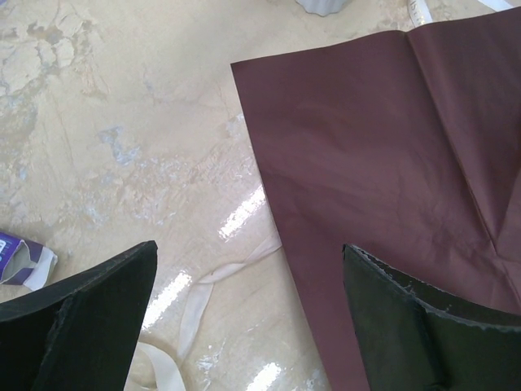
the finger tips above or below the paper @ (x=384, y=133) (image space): below
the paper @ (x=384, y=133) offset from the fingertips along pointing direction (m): 0.274
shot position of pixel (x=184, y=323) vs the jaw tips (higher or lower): lower
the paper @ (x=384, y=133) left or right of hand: right
